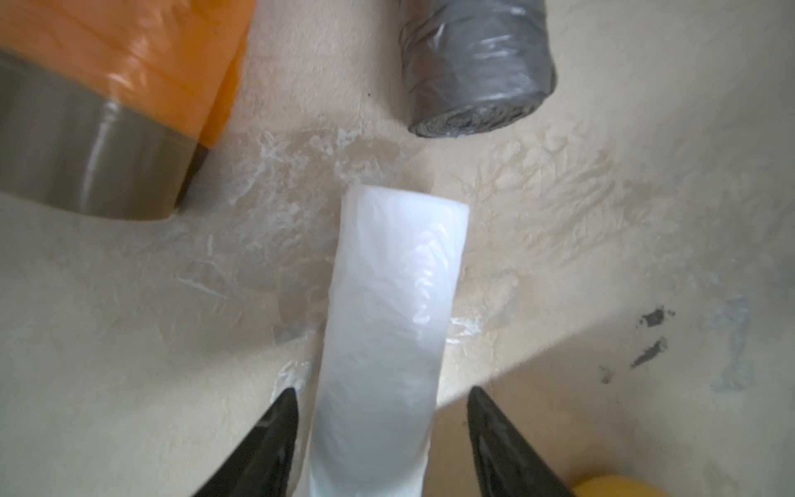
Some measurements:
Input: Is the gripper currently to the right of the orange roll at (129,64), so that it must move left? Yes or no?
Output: yes
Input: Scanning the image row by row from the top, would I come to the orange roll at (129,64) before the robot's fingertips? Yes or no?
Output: yes
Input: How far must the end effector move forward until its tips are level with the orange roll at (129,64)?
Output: 0.7 in
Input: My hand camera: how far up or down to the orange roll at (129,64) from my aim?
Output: up: 3.7 in
